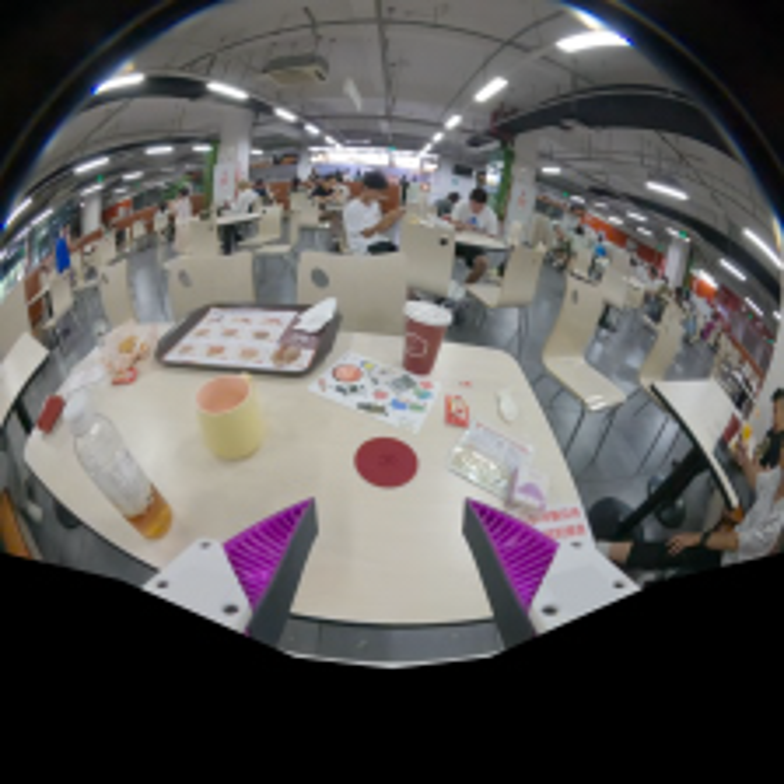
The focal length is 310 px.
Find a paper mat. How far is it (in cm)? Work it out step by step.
Location: (369, 386)
Endpoints: (325, 370), (430, 409)
Size in pixels = sqrt((430 - 325)**2 + (409 - 370)**2) = 112 px
True size ~ 21.7 cm
Distance = focal length * true size / size in pixels = 310 * 21.7 / 112 = 60.1 cm
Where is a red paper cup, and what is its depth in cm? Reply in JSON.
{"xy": [425, 337], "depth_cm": 56.3}
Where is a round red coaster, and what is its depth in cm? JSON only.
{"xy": [386, 460], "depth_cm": 43.9}
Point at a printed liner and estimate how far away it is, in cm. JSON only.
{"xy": [246, 341], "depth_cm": 62.7}
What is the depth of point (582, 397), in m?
1.205
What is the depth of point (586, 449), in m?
1.582
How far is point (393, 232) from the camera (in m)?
2.520
